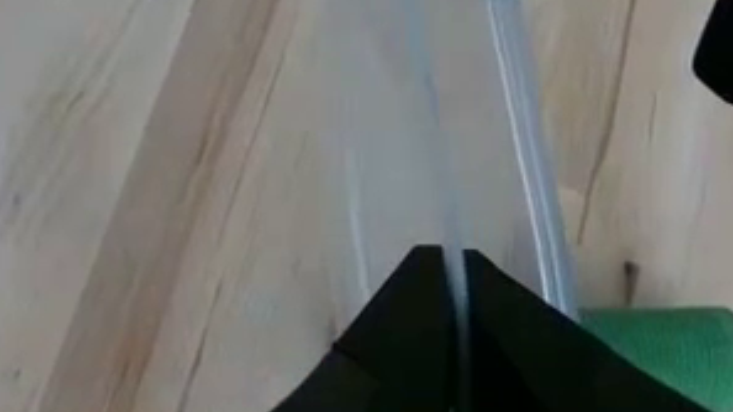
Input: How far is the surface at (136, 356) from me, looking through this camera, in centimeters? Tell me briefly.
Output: Looking through the camera, the surface at (136, 356) is about 28.2 centimeters away.
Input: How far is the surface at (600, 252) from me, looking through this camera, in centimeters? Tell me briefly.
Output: Looking through the camera, the surface at (600, 252) is about 33.0 centimeters away.
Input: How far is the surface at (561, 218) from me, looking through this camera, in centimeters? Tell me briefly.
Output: Looking through the camera, the surface at (561, 218) is about 32.8 centimeters away.
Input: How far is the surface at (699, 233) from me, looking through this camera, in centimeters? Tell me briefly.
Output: Looking through the camera, the surface at (699, 233) is about 34.2 centimeters away.
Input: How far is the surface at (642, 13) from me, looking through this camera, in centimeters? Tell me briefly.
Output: Looking through the camera, the surface at (642, 13) is about 35.0 centimeters away.
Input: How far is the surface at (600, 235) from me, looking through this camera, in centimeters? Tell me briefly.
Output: Looking through the camera, the surface at (600, 235) is about 33.1 centimeters away.
